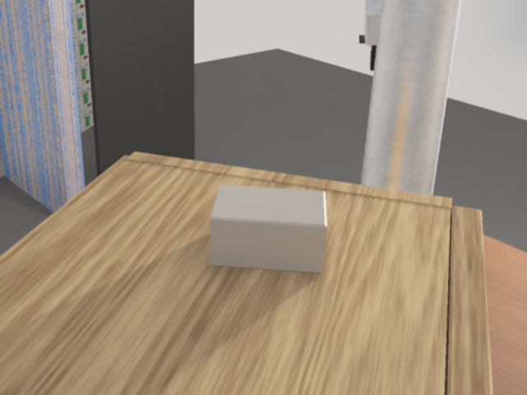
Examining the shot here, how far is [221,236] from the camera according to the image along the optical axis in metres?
0.263

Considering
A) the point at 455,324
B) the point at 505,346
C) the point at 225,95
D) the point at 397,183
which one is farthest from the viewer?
the point at 225,95

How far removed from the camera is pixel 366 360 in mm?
221

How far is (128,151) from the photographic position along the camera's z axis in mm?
3396

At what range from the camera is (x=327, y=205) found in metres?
0.324

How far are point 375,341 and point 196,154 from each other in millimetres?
3922

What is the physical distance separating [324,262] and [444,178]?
382.0 centimetres

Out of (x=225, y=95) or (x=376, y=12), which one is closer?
(x=376, y=12)

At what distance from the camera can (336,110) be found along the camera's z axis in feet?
16.397

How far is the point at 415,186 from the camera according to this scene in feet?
2.058

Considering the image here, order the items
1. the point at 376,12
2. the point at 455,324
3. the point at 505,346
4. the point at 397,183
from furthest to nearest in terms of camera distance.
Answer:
the point at 505,346 → the point at 376,12 → the point at 397,183 → the point at 455,324

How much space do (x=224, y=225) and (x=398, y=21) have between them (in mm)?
396

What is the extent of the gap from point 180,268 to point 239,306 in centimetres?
3.4

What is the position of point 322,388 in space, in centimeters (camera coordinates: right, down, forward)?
(1.8, 5.9, 20.8)

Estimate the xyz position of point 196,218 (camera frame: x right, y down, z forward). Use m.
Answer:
(-0.031, 0.010, 0.306)

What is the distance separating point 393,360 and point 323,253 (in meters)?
0.056

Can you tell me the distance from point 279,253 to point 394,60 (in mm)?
384

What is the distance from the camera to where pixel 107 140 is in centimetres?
328.3

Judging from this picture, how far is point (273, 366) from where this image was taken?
217 millimetres

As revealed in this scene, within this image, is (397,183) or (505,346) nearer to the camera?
(397,183)

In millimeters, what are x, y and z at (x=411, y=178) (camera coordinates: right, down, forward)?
(138, -18, 624)

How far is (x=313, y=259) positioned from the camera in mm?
265

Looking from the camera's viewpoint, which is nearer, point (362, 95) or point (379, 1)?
point (379, 1)
